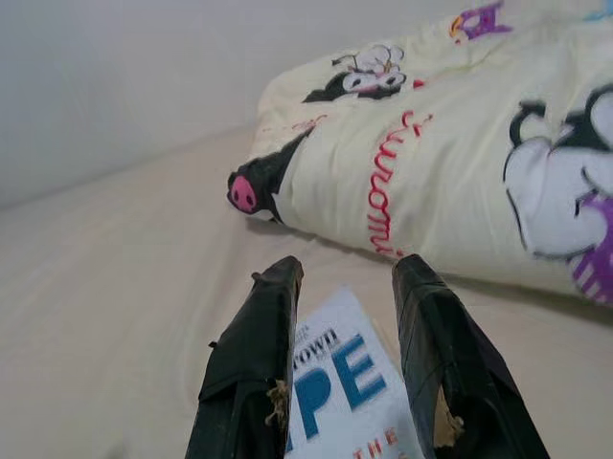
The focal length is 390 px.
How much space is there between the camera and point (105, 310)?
1.521ft

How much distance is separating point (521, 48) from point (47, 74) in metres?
0.991

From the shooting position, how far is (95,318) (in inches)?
17.85

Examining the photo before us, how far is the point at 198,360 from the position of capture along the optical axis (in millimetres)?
330

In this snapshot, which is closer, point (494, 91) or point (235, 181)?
point (494, 91)

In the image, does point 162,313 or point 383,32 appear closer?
point 162,313

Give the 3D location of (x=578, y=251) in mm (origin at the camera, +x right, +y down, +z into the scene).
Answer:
(143, 15, 204)

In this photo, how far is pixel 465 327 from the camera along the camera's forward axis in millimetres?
74

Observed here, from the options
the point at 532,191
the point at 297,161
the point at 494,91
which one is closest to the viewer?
the point at 532,191

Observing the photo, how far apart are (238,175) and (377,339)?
0.872ft

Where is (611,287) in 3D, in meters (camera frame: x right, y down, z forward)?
(0.156, 0.033, 0.198)

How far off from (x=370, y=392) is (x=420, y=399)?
0.149m

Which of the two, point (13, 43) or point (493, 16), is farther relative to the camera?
point (13, 43)

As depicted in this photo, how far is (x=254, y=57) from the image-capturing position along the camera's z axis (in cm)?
83.9

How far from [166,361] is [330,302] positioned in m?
0.174

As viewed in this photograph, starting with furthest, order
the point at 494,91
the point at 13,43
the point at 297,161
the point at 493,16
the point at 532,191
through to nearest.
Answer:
1. the point at 13,43
2. the point at 493,16
3. the point at 297,161
4. the point at 494,91
5. the point at 532,191

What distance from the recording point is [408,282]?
91 millimetres

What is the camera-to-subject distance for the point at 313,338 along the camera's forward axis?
0.267 meters

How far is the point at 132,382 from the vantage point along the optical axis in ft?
1.114

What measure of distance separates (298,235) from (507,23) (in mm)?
530

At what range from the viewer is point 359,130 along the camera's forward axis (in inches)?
13.85

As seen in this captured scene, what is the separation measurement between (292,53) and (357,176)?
0.598 meters

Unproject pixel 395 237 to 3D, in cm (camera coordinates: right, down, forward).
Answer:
(6.9, 1.2, 30.9)
